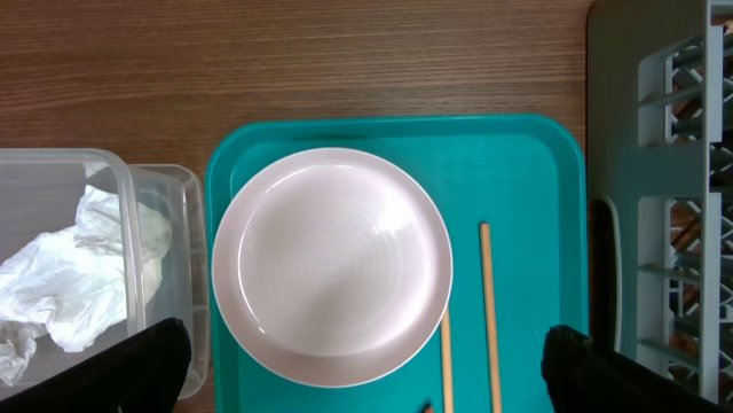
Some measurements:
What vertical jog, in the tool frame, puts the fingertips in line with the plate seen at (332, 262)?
Down by 10.1 centimeters.

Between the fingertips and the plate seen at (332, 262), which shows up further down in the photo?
The fingertips.

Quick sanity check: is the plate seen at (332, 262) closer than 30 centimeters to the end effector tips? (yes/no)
Yes.

